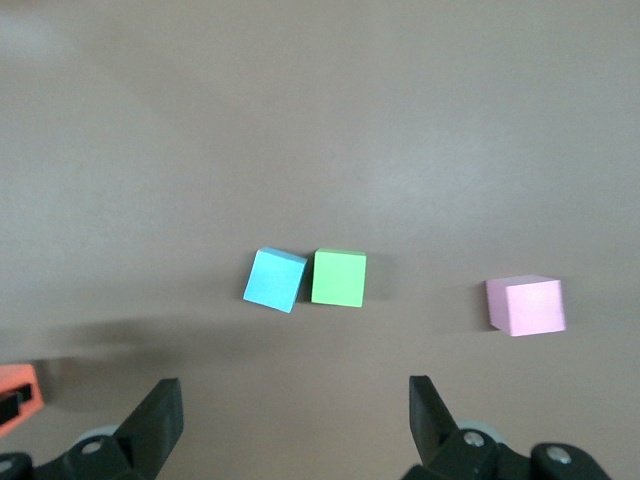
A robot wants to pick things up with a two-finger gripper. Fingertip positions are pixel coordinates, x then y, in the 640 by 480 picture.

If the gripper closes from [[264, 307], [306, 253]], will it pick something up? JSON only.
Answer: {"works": true}

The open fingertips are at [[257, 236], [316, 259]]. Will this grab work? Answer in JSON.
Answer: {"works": false, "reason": "blocked"}

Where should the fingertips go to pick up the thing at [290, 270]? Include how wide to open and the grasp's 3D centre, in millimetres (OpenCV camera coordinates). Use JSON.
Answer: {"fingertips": [[248, 268], [307, 287]], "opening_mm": 78, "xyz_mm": [-55, 45, 483]}

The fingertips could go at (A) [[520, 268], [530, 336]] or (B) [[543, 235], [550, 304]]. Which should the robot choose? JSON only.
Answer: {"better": "A", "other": "finger_hits_object"}

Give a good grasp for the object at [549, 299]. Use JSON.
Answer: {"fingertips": [[521, 268], [523, 336]]}

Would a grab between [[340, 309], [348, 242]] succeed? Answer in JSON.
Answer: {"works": true}

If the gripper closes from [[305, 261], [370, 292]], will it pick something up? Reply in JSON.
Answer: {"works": false, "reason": "blocked"}

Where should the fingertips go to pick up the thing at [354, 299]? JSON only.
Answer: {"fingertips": [[310, 272], [367, 279]]}

